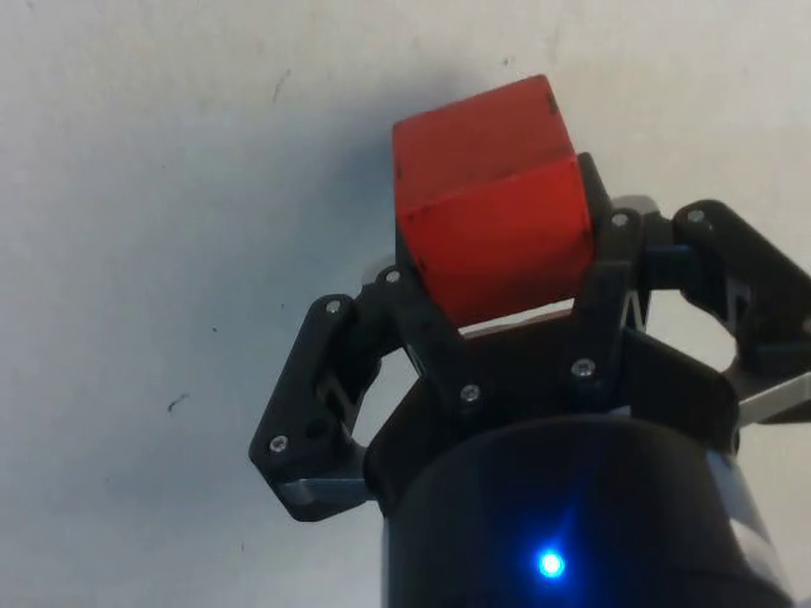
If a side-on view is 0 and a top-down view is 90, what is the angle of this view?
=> ~51 deg
